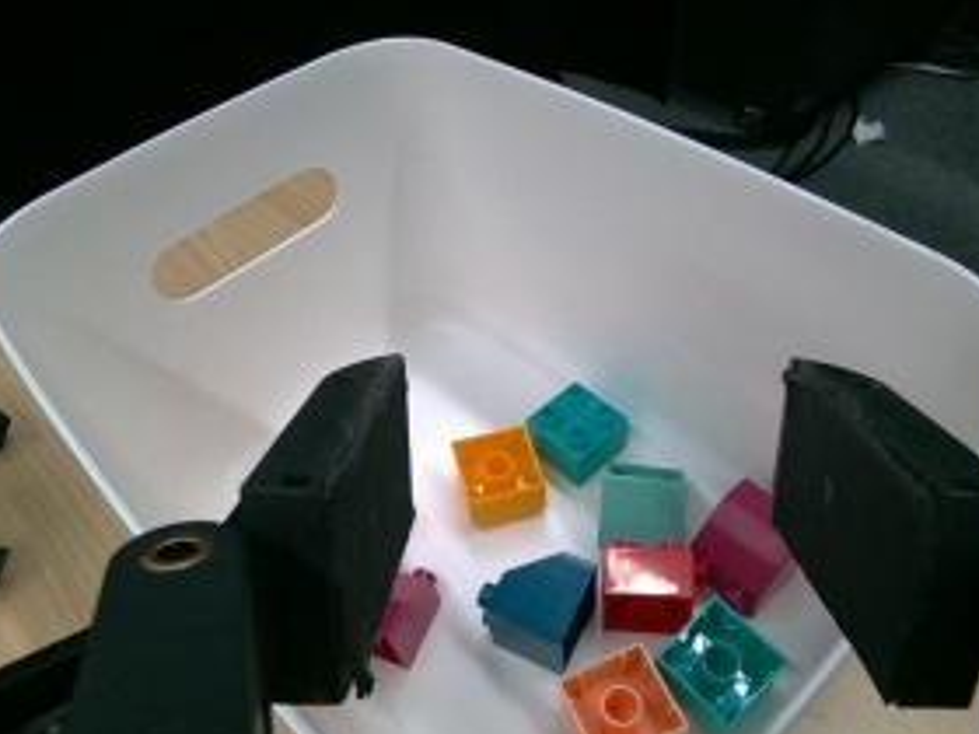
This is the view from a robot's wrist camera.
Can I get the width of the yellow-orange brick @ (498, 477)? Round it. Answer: approx. 3 cm
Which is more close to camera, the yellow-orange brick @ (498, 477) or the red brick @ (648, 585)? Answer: the red brick
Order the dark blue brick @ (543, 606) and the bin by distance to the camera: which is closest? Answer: the dark blue brick
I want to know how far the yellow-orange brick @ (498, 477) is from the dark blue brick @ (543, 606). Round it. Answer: approx. 6 cm
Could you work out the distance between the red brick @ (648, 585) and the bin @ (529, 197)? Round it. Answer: approx. 16 cm
